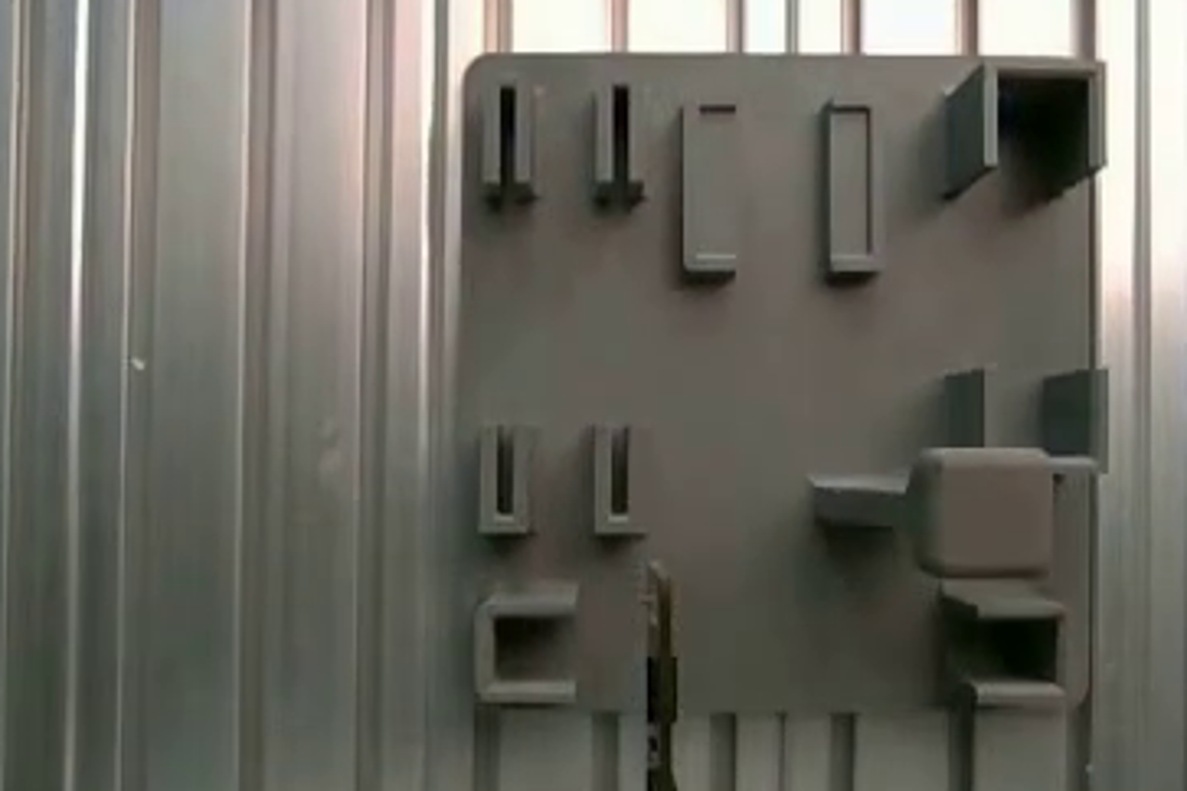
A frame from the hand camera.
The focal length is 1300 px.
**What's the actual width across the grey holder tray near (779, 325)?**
0.203 metres

